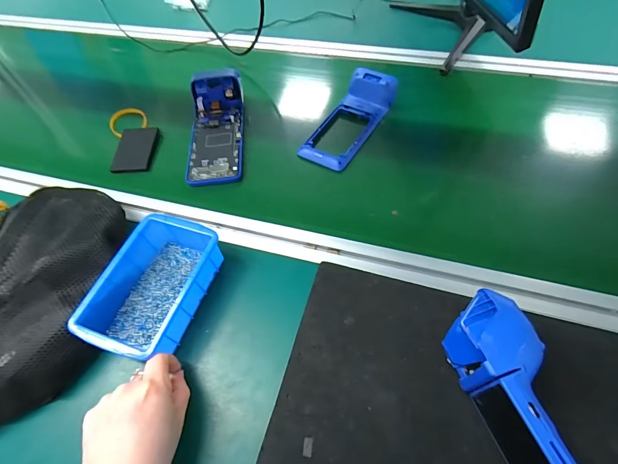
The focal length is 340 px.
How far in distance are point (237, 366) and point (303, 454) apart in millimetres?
103

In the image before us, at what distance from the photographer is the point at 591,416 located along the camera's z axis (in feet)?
0.99

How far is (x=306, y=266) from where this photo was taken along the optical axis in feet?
1.29

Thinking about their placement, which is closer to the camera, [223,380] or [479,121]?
[223,380]

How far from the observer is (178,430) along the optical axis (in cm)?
28.7

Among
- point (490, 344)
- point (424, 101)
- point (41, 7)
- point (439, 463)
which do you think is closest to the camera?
point (490, 344)

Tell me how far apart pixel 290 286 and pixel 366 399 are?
0.460ft

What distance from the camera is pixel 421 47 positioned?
0.68 m

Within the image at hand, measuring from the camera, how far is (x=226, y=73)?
0.56m

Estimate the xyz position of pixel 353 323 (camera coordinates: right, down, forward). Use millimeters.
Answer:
(46, 95, 349)

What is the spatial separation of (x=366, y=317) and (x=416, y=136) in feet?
1.89

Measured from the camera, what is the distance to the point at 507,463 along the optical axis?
272 millimetres

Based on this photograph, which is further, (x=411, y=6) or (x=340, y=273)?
(x=411, y=6)

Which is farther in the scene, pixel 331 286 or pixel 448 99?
pixel 448 99

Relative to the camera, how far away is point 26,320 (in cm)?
33.4

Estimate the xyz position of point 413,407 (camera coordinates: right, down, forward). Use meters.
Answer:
(0.095, 0.160, 0.305)

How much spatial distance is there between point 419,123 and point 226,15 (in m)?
0.52

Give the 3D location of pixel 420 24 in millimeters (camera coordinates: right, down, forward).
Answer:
(226, -421, 679)

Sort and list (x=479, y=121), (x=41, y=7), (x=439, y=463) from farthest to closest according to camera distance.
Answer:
(x=41, y=7) > (x=479, y=121) > (x=439, y=463)

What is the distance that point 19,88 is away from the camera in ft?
3.46

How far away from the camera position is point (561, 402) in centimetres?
31.5

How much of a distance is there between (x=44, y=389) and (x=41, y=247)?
0.15m

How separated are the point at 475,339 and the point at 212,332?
262mm
